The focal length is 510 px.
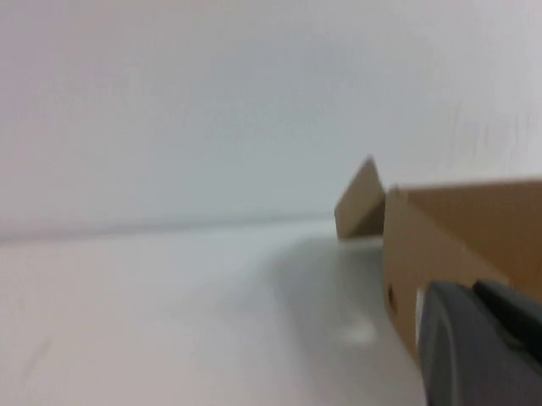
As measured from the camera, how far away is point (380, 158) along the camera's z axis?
803 mm

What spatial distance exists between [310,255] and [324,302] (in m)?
0.123

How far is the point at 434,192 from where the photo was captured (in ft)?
1.689

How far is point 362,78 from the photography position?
74.7cm

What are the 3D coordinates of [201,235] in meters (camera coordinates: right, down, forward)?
(-0.098, 0.031, 0.757)

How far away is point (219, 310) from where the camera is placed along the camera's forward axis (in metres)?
0.554

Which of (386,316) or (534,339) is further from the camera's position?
(386,316)

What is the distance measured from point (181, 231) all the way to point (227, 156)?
13.2 centimetres

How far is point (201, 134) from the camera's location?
0.745 m

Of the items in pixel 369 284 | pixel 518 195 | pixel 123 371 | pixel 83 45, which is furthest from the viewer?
pixel 83 45

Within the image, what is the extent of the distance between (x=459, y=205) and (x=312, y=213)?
325 mm

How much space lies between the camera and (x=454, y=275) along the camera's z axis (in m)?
0.390

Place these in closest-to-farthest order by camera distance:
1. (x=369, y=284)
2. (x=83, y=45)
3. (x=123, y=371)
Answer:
(x=123, y=371), (x=369, y=284), (x=83, y=45)

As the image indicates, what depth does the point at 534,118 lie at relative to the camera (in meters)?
0.806

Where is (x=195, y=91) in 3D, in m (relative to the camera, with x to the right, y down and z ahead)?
(-0.101, -0.172, 0.718)

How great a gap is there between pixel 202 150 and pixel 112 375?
38.3cm

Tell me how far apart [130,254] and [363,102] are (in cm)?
40.0

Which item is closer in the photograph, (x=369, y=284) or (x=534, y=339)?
(x=534, y=339)

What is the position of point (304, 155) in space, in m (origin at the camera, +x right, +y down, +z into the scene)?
(0.056, -0.091, 0.782)

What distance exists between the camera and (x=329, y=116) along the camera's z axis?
30.07 inches

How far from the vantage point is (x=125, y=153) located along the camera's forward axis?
73.9 centimetres

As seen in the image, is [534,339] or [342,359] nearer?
[534,339]
